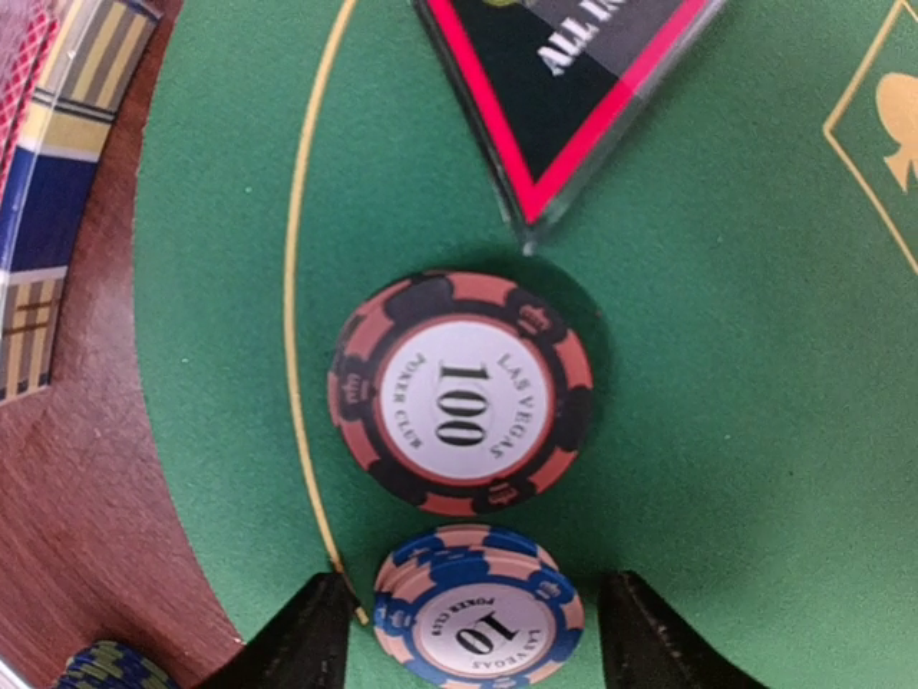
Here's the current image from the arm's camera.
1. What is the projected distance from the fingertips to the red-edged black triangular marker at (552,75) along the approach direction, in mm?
11 millimetres
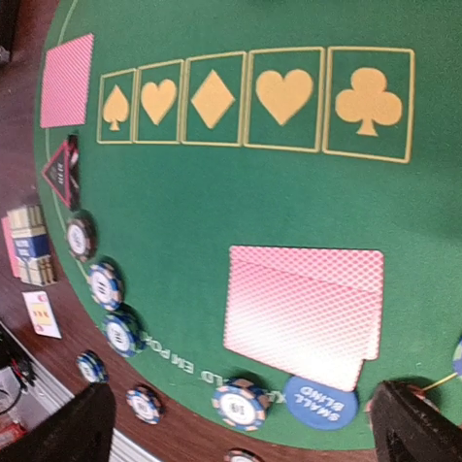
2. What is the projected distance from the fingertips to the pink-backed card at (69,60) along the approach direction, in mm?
229 millimetres
